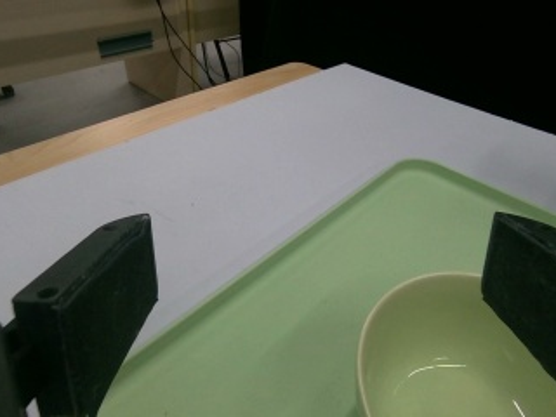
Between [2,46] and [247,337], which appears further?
[2,46]

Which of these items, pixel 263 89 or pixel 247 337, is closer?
pixel 247 337

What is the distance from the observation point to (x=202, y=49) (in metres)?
1.73

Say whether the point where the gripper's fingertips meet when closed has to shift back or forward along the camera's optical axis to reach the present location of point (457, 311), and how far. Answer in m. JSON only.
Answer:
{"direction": "forward", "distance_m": 0.083}

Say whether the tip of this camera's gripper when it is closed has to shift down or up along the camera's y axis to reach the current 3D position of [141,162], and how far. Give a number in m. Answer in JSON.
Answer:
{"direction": "up", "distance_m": 0.051}

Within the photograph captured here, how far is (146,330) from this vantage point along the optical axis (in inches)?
8.87

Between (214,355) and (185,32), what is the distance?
56.54 inches

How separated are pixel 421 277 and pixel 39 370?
0.542ft

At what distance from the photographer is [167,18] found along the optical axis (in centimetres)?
132.8

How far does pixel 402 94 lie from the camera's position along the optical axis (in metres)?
0.54

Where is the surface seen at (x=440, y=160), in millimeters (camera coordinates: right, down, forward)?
(174, -51, 402)

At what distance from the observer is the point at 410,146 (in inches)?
16.66

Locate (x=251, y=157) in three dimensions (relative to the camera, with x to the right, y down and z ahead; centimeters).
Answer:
(-2.7, -5.2, 38.5)

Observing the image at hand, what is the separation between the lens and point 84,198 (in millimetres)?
316

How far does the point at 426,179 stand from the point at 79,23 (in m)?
1.22

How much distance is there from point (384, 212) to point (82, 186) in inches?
10.44

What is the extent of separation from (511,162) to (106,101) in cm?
172.6

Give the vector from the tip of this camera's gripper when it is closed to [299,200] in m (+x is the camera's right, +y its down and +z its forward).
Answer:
(0.009, -0.013, 0.221)

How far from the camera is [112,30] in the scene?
1.22 meters

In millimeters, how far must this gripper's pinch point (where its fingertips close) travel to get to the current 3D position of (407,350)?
132

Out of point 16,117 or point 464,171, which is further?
point 16,117

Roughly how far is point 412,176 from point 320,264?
0.16 meters

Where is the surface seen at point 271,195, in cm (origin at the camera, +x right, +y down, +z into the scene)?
(-0.5, -1.2, 33.7)

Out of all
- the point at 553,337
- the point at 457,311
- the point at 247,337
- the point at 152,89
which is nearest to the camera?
the point at 553,337

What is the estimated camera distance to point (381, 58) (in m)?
1.04

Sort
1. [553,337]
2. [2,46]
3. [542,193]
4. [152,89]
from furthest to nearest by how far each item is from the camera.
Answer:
[152,89], [2,46], [542,193], [553,337]

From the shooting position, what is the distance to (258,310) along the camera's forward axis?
241 millimetres
